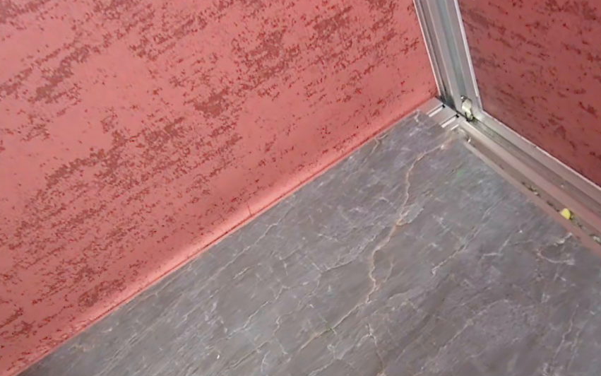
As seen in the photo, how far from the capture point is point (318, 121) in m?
0.545

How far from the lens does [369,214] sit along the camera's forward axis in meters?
0.450

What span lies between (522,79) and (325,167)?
23.5cm

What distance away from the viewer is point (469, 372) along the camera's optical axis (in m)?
0.297

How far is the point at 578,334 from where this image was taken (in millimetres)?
278

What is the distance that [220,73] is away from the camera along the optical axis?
490 mm

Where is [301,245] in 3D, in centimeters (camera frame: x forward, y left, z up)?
(46.5, -0.4, -5.4)

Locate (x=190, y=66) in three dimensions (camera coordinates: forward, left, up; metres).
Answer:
(0.479, 0.099, 0.104)

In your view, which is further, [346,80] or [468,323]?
[346,80]

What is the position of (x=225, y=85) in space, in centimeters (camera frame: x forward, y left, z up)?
(49.7, 6.9, 9.2)

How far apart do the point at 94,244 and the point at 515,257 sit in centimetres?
42.2

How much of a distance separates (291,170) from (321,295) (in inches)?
7.40

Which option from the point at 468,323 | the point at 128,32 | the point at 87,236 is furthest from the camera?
the point at 87,236

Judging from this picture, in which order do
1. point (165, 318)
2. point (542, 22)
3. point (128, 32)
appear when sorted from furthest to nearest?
1. point (165, 318)
2. point (128, 32)
3. point (542, 22)

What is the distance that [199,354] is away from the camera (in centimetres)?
42.8

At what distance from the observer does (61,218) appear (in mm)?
508

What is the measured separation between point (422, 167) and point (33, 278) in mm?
415

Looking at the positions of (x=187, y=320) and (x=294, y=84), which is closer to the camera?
(x=187, y=320)

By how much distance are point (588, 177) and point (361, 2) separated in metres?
0.276

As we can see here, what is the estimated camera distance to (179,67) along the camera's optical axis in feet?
1.568

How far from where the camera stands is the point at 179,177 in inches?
20.64

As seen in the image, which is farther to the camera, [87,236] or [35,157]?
[87,236]

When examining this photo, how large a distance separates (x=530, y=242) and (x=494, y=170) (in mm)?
87
